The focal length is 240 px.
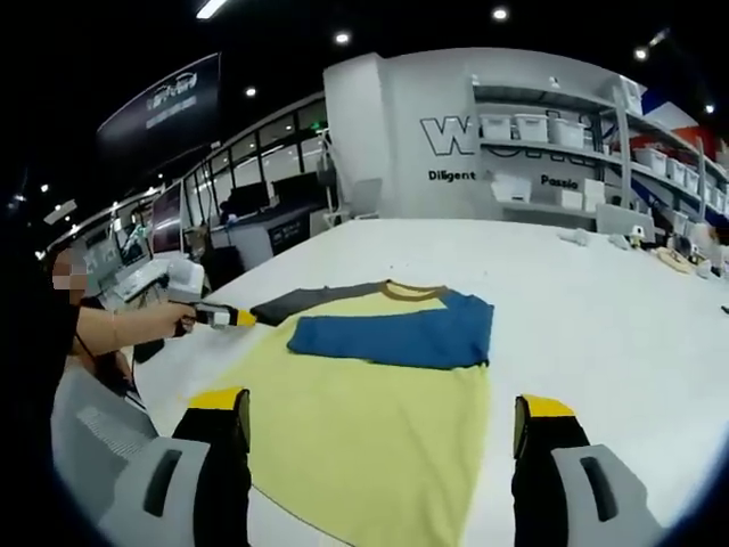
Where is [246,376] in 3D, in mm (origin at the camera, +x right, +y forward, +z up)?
(-192, 296, -133)

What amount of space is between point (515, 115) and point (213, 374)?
236.4 cm

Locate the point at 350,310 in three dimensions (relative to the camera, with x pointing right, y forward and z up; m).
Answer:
(-0.050, 0.430, -0.045)

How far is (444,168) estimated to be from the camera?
7.782 ft

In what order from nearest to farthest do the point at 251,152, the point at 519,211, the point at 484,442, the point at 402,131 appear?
the point at 484,442, the point at 519,211, the point at 402,131, the point at 251,152

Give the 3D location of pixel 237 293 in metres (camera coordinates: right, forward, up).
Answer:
(-0.383, 0.577, -0.021)

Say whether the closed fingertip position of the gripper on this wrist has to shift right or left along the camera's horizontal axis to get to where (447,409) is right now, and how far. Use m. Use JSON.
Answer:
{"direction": "right", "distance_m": 0.062}

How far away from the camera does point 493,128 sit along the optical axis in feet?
5.093

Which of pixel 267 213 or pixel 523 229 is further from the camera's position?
pixel 267 213

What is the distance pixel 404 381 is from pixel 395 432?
7.2 cm

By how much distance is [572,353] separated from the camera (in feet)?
0.819

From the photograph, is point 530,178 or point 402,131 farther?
point 402,131

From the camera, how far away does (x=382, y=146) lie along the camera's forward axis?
7.375 ft

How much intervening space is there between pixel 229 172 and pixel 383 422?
5.499m

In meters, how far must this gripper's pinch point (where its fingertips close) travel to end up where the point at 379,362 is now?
0.185

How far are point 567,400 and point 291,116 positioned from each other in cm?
441.3

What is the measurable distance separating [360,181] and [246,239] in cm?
131.8

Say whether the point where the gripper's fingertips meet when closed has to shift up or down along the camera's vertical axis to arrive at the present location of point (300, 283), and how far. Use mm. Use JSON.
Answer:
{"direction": "up", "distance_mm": 61}

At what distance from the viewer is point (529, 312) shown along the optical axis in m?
0.355

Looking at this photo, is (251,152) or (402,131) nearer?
(402,131)

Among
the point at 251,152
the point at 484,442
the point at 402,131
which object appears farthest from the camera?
the point at 251,152

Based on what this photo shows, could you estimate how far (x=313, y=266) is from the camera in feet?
2.238

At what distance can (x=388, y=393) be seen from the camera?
0.259 meters

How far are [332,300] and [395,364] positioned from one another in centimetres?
22.0

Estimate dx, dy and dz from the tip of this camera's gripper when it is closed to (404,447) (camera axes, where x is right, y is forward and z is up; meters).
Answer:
(0.015, 0.065, -0.100)

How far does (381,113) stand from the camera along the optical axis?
2083 millimetres

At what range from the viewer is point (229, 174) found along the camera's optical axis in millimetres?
3987
